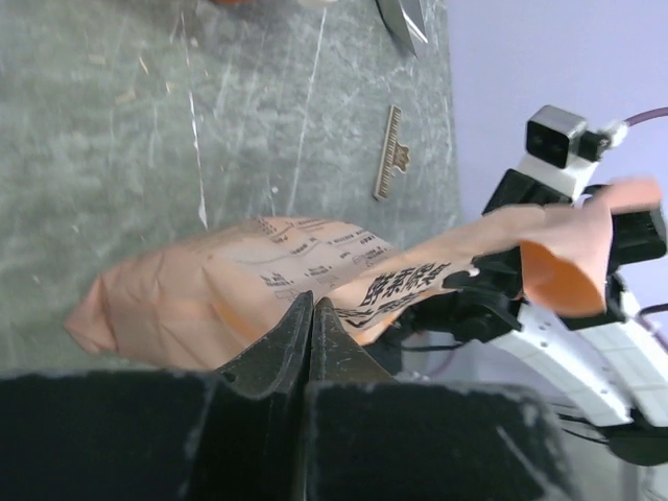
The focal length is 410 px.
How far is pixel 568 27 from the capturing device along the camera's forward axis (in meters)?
0.696

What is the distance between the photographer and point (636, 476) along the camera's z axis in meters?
0.697

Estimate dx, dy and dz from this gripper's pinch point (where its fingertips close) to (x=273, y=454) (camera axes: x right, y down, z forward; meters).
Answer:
(-0.003, 0.011, -0.091)

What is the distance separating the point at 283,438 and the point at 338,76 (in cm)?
49.6

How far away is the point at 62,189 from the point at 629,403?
0.654 meters

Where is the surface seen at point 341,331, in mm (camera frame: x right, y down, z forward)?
(2, 20, 104)

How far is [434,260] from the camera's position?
186 mm

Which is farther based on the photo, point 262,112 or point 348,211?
point 348,211

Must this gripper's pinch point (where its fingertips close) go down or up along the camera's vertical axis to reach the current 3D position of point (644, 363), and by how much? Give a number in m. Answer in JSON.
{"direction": "down", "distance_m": 0.106}

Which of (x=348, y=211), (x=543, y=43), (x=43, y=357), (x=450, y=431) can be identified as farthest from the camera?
(x=543, y=43)

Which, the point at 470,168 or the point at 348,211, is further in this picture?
the point at 470,168

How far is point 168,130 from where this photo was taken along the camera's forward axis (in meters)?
0.312

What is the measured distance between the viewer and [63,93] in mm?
255

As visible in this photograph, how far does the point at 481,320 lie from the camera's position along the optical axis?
51.4 centimetres

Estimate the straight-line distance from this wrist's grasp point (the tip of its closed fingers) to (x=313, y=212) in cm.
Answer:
30.6

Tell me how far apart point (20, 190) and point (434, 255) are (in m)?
0.238

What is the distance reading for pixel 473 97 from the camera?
2.620 ft

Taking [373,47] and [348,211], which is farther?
[373,47]

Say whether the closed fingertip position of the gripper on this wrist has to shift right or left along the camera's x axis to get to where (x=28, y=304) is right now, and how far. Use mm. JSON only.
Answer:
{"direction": "left", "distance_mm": 174}

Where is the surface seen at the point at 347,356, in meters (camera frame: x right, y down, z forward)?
(0.003, 0.022, 0.088)

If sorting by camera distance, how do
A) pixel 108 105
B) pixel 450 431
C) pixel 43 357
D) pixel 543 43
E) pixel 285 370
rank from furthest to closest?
pixel 543 43 > pixel 108 105 > pixel 43 357 > pixel 285 370 > pixel 450 431

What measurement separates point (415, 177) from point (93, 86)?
0.482 m

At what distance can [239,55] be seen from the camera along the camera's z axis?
0.370 metres

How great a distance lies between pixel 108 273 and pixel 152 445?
272 millimetres

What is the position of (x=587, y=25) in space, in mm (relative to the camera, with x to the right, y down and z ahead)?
(429, -384, 681)

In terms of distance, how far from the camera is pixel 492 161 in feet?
2.598

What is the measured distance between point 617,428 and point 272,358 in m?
0.619
